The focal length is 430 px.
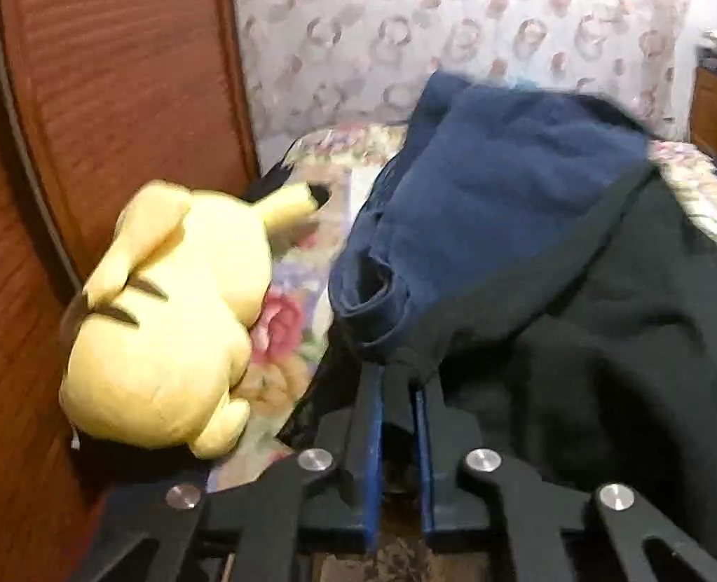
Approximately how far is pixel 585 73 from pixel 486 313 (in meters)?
2.081

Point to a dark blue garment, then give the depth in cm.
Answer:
(478,190), 19.3 cm

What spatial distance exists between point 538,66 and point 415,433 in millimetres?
2060

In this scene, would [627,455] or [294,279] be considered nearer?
[627,455]

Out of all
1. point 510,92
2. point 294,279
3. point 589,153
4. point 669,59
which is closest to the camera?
point 589,153

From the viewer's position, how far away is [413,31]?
1.636 meters

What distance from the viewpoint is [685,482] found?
8.9cm

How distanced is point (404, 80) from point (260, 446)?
1.768 meters

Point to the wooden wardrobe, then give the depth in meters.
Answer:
(113, 8), 0.479 meters

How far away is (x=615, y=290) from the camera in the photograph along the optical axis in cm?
13.9

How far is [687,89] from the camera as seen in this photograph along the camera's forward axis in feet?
5.130

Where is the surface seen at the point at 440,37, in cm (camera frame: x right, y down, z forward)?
(34.1, -111.7, 164.2)

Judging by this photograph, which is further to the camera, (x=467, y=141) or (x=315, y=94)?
(x=315, y=94)

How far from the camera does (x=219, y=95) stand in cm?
90.6

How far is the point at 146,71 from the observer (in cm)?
60.4

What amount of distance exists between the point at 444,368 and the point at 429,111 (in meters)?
0.187

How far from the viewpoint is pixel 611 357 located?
115 millimetres

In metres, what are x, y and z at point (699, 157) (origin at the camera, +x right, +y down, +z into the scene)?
(1.189, -0.458, 1.108)

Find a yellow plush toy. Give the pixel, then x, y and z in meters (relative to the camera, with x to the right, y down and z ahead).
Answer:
(169,316), at (-0.207, 0.030, 0.441)

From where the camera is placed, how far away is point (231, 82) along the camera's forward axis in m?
0.952
